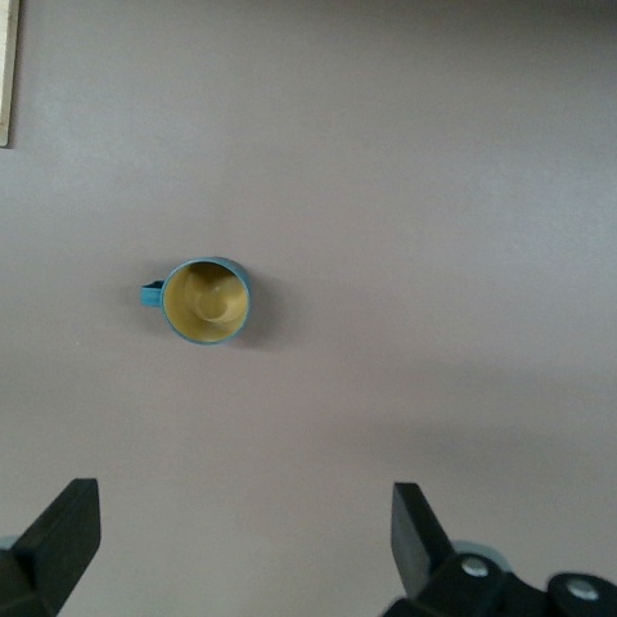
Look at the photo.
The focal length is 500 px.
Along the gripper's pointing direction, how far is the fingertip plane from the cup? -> 400 mm
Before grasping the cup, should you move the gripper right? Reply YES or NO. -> NO
